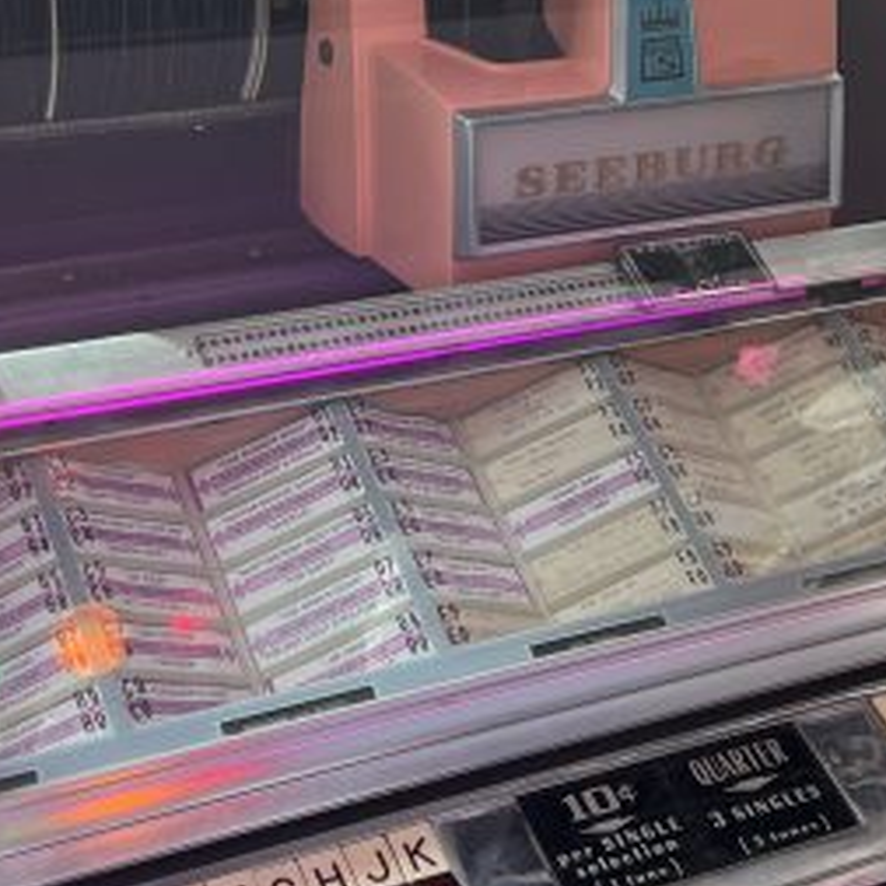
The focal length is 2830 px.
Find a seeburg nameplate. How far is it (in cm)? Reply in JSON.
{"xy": [642, 162], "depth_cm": 132.1}
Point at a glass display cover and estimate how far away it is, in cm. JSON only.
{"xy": [337, 26], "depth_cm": 132.4}
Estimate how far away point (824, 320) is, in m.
1.341
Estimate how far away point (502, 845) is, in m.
1.111
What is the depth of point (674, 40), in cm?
132.7
